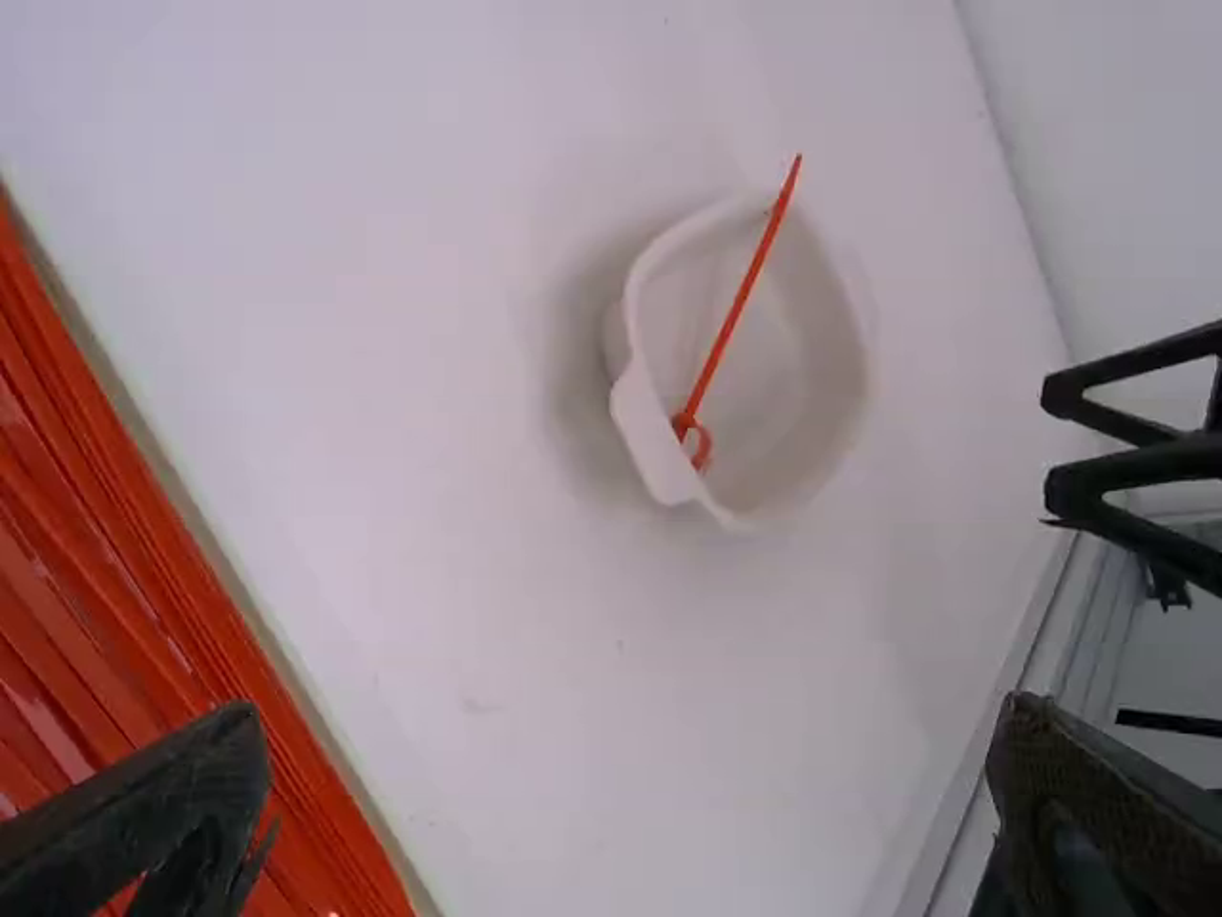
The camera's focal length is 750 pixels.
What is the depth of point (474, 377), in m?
0.297
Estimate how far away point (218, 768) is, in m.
0.083
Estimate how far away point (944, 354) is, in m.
0.614
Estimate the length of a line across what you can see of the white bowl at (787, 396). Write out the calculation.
Physical size ≈ 14.8 cm
Edge pixels: (678, 224), (809, 498)
Size in the image = √((809 - 678)² + (498 - 224)²) = 304 px
